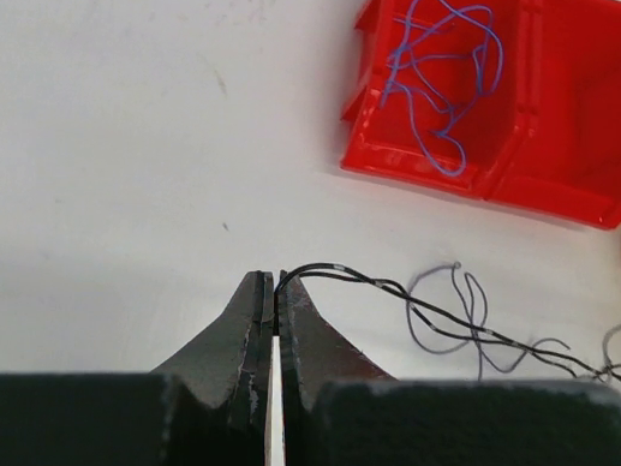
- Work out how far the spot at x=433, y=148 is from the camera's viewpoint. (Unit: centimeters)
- It's roughly 44.5 cm from the lens.
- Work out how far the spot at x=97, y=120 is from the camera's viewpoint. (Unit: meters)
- 0.392 m.
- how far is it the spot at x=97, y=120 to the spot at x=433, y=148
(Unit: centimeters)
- Close to 27.3 cm.
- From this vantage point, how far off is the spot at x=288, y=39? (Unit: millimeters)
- 445 mm from the camera.
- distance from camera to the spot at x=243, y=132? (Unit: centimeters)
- Around 41.7 cm.
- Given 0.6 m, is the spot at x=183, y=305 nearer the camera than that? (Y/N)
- Y
